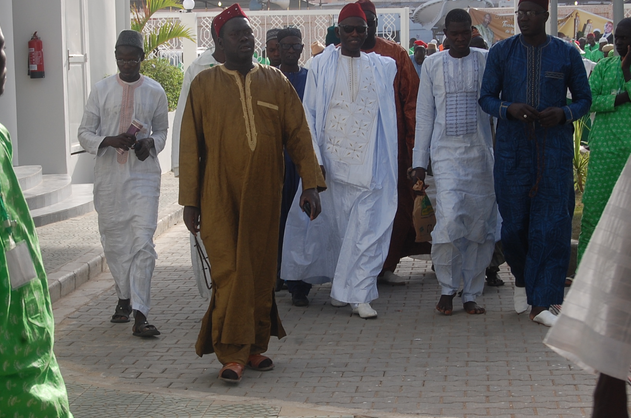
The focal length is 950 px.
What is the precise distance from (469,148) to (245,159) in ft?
7.32

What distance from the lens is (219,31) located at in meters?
5.55

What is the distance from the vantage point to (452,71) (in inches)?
275

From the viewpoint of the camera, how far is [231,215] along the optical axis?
17.7 feet

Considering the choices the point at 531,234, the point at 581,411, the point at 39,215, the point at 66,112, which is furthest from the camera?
the point at 66,112

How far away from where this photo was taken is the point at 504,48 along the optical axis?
21.6ft

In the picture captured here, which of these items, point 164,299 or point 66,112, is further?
point 66,112

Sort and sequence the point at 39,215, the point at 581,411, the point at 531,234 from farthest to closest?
the point at 39,215 > the point at 531,234 > the point at 581,411

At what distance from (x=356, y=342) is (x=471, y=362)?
878 millimetres

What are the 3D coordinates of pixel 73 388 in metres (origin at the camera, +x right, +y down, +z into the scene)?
(-1.34, 1.00, 5.24)

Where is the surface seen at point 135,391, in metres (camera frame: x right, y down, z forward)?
(-0.98, 0.99, 5.17)

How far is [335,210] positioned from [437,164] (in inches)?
36.0

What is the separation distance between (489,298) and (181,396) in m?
3.34

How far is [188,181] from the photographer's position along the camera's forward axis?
5414 mm

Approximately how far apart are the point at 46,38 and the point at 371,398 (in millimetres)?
8682

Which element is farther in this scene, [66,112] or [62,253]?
[66,112]

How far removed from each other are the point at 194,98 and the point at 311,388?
1773 millimetres

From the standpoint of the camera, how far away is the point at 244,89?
5.44 meters

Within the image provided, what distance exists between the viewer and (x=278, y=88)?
5.55 m

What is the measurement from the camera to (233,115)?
17.7 feet

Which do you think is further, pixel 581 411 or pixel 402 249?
pixel 402 249

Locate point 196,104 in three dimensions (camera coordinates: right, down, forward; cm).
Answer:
(-69, -60, 548)

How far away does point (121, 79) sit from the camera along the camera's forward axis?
677 centimetres
